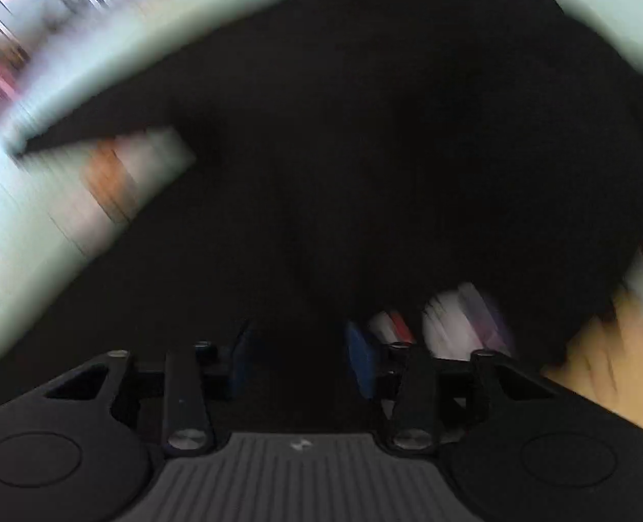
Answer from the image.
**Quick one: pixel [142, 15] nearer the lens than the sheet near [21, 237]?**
No

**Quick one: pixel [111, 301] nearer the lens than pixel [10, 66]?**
Yes

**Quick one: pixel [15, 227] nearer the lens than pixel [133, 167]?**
No

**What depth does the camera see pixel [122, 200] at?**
Approximately 288 mm

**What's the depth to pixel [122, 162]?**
Approximately 321 mm

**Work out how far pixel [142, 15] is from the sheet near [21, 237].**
Approximately 583 mm

